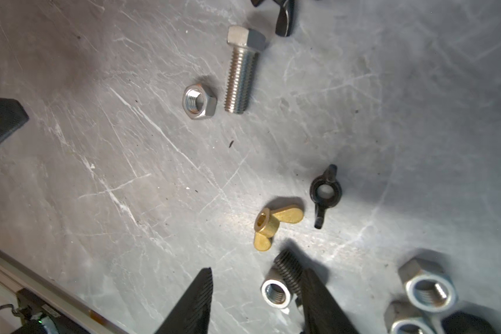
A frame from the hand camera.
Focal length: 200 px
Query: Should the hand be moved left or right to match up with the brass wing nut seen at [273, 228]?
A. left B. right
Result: B. right
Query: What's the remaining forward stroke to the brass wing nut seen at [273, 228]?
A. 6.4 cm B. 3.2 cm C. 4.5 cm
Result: C. 4.5 cm
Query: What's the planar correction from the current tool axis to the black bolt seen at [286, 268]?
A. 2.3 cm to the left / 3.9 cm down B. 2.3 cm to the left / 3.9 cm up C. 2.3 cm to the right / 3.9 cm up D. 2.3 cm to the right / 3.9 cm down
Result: D. 2.3 cm to the right / 3.9 cm down
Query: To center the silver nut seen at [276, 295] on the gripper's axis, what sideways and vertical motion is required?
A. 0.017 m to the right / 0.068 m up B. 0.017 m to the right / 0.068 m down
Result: B. 0.017 m to the right / 0.068 m down
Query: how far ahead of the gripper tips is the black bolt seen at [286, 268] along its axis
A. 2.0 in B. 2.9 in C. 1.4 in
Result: C. 1.4 in
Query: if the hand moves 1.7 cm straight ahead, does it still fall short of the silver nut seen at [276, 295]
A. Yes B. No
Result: A. Yes
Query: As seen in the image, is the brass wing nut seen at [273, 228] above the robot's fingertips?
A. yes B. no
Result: A. yes
